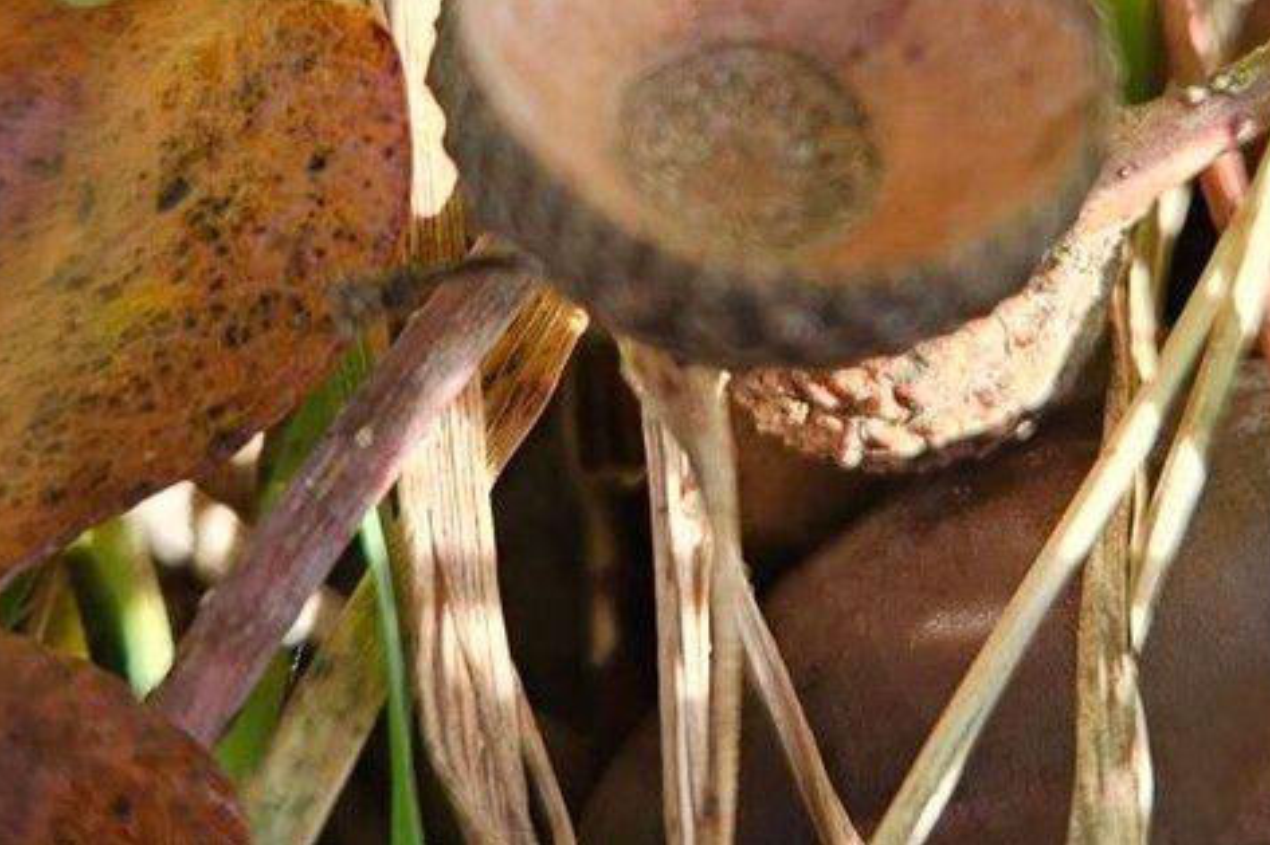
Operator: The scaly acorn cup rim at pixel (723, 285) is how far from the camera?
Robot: Around 7.4cm.
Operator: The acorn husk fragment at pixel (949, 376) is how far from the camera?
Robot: Around 8.6cm.
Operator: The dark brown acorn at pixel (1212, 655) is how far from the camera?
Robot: Around 8.6cm.
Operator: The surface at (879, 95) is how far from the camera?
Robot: Around 8.4cm.
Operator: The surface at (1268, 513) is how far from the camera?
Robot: Around 8.8cm.
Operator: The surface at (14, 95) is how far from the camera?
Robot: Around 8.5cm.
